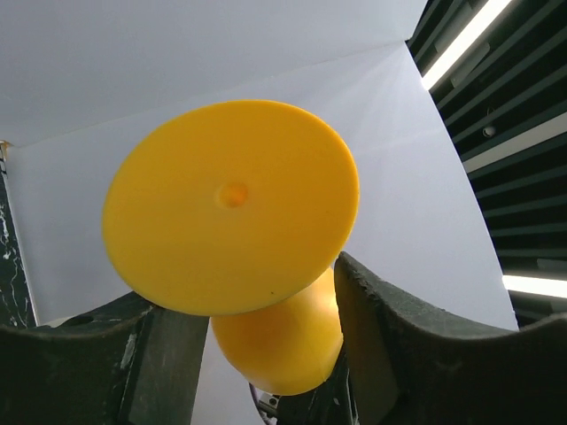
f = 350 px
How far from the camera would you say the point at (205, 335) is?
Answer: 5.5 in.
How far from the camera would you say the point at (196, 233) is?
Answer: 3.6 in.
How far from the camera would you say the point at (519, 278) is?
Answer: 93.1 in.
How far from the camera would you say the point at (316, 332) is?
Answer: 6.4 in.
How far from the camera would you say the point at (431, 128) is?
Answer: 30.9 in.
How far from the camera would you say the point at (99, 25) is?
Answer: 21.4 in.
